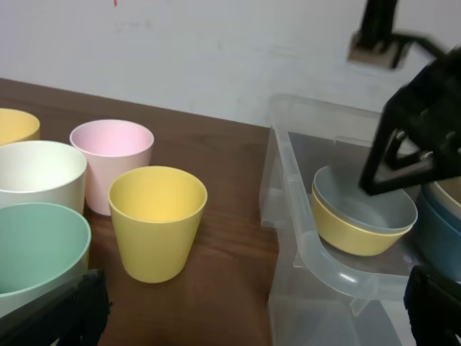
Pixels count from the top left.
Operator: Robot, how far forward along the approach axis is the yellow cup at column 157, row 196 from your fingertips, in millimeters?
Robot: roughly 182 millimeters
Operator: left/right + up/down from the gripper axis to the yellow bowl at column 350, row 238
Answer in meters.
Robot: 0.104 meters to the right, 0.133 meters down
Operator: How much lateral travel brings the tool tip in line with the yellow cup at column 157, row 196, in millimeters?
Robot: 87 millimeters to the left
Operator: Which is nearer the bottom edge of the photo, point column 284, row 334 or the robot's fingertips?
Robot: point column 284, row 334
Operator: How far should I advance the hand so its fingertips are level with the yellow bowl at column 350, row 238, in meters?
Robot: roughly 0.193 meters
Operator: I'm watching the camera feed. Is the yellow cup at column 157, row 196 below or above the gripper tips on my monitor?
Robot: above
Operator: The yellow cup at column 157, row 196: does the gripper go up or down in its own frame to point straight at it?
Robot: down
